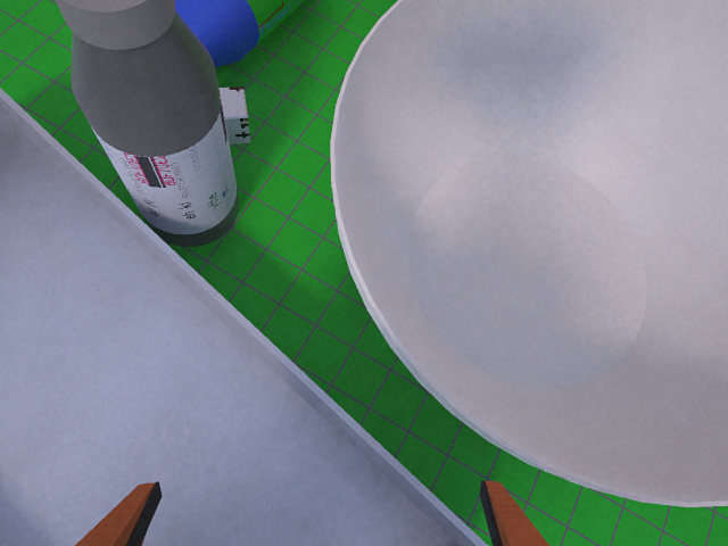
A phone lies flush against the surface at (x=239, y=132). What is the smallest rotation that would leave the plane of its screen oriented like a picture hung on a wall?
~0°
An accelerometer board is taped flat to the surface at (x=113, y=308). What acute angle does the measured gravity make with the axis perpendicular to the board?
~0°
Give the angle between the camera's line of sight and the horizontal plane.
~69°
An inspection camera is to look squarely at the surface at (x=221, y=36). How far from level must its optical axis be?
~25°
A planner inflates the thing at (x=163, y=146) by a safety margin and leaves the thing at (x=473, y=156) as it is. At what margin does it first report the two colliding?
~4.1 centimetres
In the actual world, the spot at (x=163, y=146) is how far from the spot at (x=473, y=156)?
~16.9 centimetres
